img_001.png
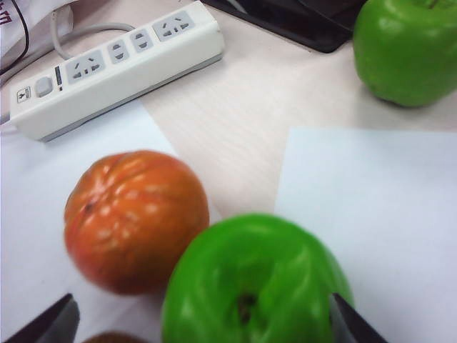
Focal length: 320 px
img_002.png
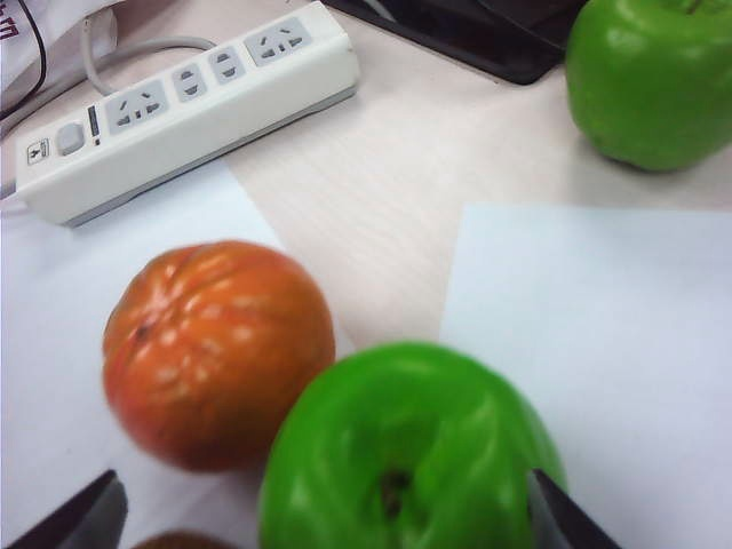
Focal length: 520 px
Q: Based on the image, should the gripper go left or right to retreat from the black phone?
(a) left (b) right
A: a
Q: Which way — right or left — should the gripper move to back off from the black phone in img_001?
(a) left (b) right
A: a
